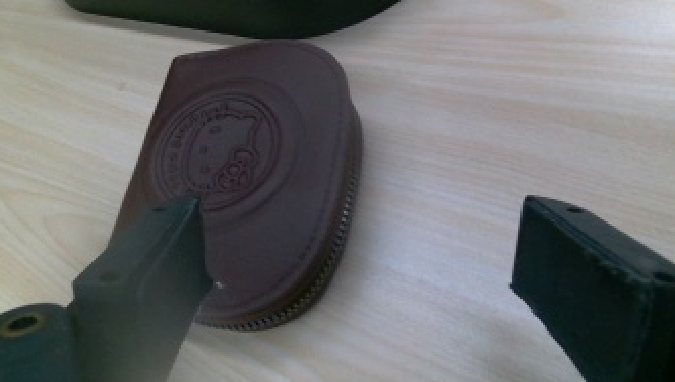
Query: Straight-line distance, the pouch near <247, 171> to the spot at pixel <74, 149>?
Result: around 13.0 cm
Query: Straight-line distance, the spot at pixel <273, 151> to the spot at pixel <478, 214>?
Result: around 7.5 cm
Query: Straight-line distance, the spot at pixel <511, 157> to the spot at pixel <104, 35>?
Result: around 25.0 cm
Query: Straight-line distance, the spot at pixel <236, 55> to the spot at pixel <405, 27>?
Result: around 8.2 cm
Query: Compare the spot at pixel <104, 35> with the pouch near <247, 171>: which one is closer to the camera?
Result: the pouch near <247, 171>
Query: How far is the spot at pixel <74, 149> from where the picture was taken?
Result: around 22.5 cm
